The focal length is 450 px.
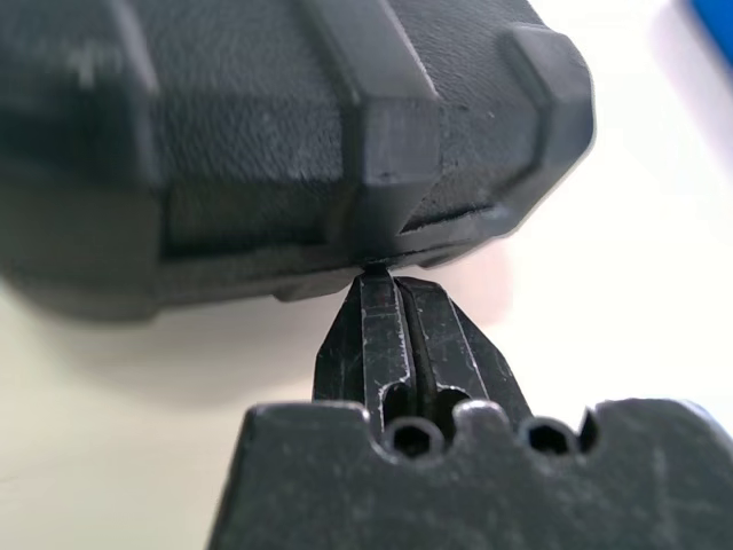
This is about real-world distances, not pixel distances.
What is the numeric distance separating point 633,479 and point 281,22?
69mm

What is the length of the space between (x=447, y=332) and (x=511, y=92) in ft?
0.141

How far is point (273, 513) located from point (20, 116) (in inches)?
2.49

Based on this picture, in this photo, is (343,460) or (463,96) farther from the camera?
(463,96)

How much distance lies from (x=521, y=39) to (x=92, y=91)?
0.074 m

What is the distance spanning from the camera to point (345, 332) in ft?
0.236

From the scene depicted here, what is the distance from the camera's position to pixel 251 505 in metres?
0.042

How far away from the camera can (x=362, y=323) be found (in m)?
0.072

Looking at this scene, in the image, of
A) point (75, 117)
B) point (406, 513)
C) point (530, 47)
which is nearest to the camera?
point (406, 513)

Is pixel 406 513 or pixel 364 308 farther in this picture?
pixel 364 308

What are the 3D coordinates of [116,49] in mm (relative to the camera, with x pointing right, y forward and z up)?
(-35, 63, 31)

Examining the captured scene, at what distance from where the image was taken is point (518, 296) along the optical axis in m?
0.133

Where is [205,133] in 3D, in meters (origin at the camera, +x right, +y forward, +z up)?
(-0.023, 0.066, 0.020)

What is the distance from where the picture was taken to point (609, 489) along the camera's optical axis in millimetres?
43

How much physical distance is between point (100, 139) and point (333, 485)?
0.057 m

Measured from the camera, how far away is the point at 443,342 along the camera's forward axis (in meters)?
0.068

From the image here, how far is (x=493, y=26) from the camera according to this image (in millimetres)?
85

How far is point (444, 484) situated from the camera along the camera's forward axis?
44 millimetres

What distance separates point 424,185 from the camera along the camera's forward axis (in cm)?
6.8

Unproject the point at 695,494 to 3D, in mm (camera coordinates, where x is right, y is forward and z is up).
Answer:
(31, 42, -21)

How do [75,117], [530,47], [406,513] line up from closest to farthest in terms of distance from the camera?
[406,513], [75,117], [530,47]

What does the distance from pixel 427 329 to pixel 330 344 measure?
15mm

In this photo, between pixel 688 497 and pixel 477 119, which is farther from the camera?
pixel 477 119
